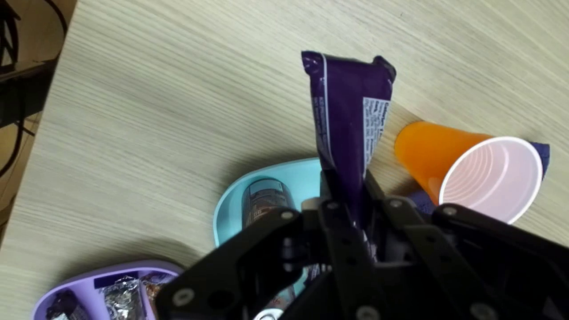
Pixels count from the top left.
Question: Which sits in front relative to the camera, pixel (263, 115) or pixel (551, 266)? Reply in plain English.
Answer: For pixel (263, 115) versus pixel (551, 266), closer to the camera is pixel (551, 266).

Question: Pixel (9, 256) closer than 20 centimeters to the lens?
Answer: No

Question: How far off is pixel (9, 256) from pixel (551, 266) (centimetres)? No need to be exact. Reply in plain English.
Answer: Going straight from pixel (551, 266) to pixel (9, 256) covers 46 centimeters.

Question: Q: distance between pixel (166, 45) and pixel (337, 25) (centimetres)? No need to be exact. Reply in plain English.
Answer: A straight line from pixel (166, 45) to pixel (337, 25) would be 17 centimeters long.

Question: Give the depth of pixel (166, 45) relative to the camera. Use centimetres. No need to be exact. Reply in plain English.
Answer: Pixel (166, 45) has a depth from the camera of 30 centimeters.

